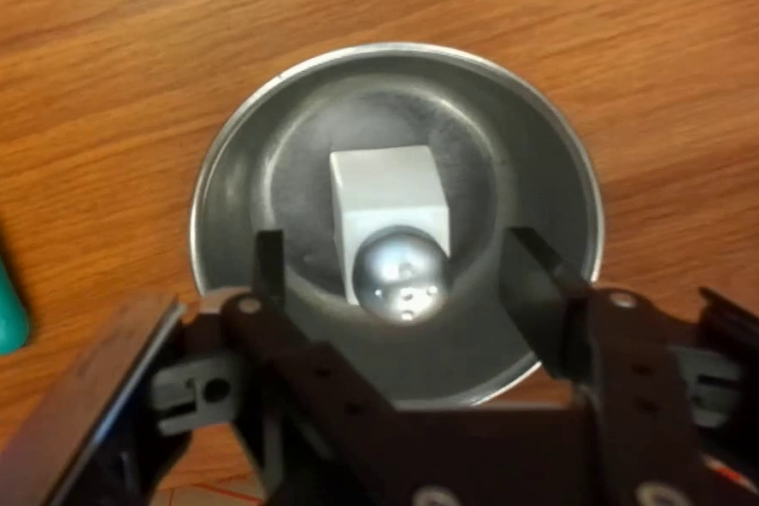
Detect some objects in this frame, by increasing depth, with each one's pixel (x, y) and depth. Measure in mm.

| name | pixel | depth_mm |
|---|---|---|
| silver ball | [400, 274] | 171 |
| white block | [374, 191] | 194 |
| metal bowl | [505, 156] | 220 |

